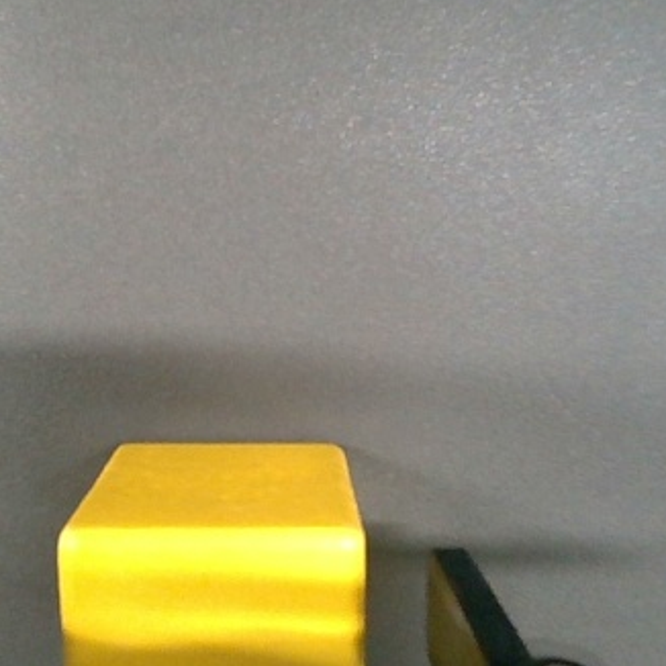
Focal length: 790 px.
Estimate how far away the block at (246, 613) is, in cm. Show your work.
Real size ≈ 4.5 cm
Edge pixels: (60, 613), (364, 613)
Size in pixels = 364 - 60 = 304 px
Distance = focal length · real size / size in pixels = 790 · 4.5 / 304 = 11.7 cm
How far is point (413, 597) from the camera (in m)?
0.174
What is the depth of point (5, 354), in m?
0.174
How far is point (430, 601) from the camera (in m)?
0.147
